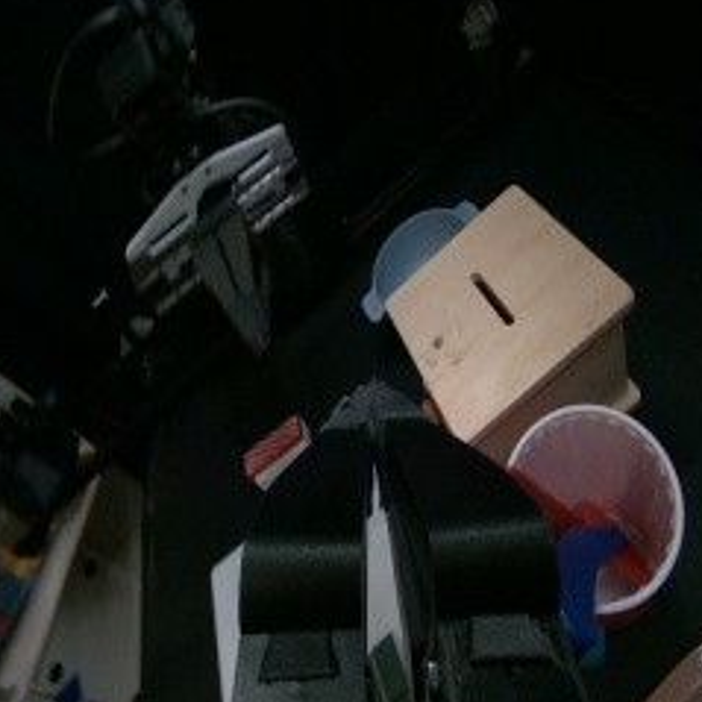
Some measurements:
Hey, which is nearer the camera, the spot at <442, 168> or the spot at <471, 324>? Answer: spot at <471, 324>
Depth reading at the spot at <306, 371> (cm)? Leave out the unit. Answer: 59.6
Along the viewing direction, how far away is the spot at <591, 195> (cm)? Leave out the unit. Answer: 48.1
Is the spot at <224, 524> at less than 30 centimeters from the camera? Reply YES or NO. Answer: NO
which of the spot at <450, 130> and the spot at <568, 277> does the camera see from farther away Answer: spot at <450, 130>
